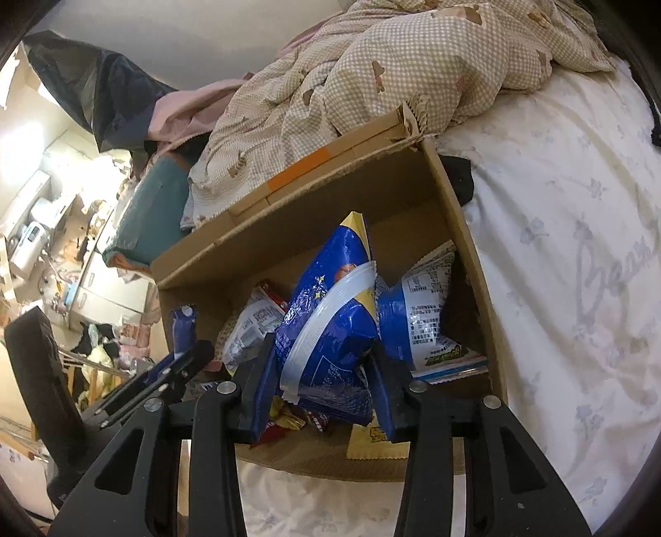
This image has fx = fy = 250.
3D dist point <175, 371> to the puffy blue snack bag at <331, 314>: 0.120 m
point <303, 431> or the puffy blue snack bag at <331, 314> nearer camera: The puffy blue snack bag at <331, 314>
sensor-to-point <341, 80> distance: 0.286 m
